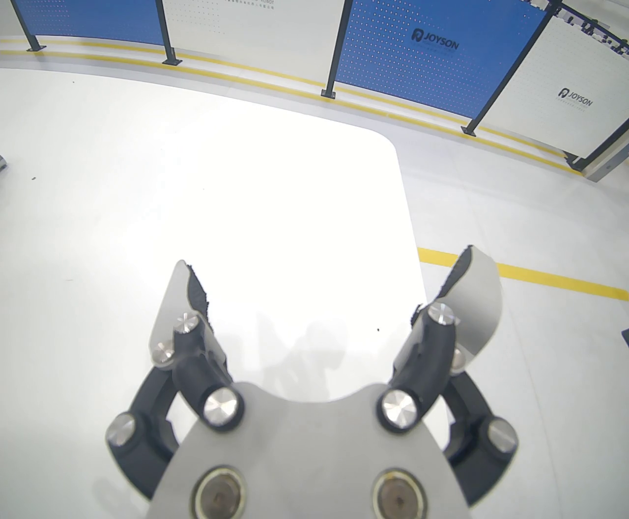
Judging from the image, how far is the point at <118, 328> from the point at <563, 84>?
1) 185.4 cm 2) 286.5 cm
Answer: 2)
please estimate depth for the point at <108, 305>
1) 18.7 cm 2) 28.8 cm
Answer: 1)
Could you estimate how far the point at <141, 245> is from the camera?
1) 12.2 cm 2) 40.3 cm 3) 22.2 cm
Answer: 3)
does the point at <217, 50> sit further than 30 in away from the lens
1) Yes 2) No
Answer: 1)
